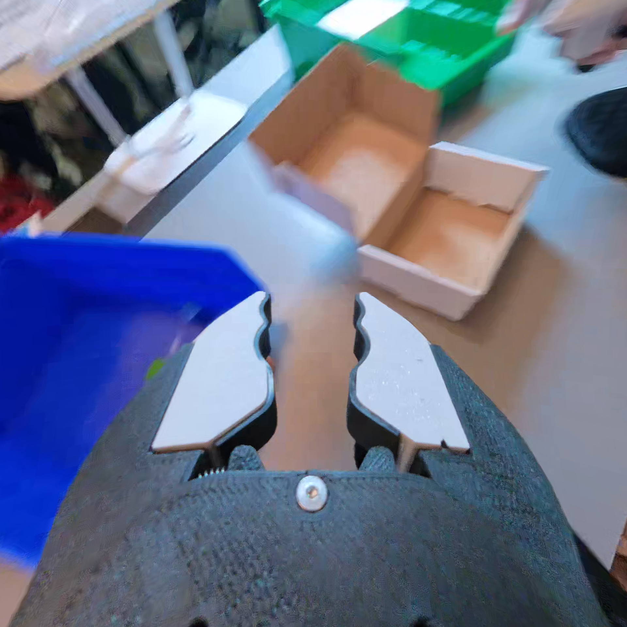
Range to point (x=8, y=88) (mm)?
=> Close to 276 millimetres.
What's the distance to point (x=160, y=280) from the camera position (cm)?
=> Approximately 27.2 centimetres.
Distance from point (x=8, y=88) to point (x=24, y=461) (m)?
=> ~0.380 metres
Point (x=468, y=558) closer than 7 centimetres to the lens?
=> yes
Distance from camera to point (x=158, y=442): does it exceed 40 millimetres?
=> yes
